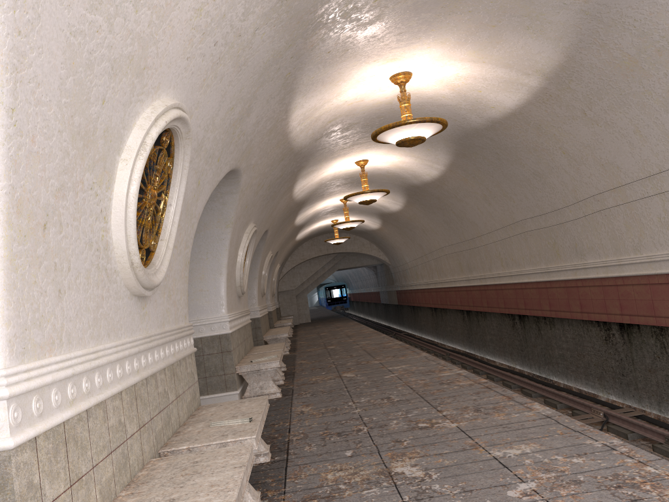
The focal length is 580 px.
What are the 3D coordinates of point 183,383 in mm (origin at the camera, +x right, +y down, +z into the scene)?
(-1196, 1046, 4580)

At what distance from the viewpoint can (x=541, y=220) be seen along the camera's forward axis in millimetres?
10285

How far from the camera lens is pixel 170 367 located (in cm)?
424

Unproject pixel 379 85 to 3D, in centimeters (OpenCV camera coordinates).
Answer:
(60, -223, 781)

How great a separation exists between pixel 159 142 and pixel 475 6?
12.1 ft

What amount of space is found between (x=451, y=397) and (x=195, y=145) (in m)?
3.90

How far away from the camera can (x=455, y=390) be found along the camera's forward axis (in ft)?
22.1

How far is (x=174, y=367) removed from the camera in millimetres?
4346

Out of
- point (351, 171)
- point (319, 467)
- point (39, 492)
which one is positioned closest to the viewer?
point (39, 492)

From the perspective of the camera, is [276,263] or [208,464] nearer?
[208,464]

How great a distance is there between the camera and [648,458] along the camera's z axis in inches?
145

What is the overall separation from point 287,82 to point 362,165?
658 cm

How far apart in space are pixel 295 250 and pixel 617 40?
70.2 ft

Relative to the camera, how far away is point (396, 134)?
7.35 metres

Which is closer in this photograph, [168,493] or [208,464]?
[168,493]

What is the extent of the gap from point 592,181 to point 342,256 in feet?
67.1

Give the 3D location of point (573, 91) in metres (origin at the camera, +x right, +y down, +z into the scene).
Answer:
(2.90, -1.93, 7.02)

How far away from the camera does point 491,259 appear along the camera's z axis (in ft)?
44.3

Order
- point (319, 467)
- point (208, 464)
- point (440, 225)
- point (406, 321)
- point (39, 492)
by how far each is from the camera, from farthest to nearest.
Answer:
point (406, 321) > point (440, 225) > point (319, 467) > point (208, 464) > point (39, 492)

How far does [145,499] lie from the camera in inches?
105

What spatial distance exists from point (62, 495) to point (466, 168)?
10.2m

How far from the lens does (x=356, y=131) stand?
32.5ft
